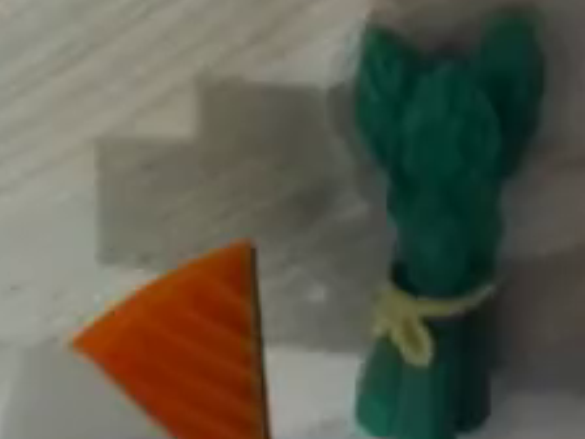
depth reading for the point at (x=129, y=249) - 21 cm
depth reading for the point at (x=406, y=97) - 17 cm
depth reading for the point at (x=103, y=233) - 21 cm
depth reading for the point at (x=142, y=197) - 21 cm
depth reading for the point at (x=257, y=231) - 21 cm
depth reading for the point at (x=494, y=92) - 17 cm
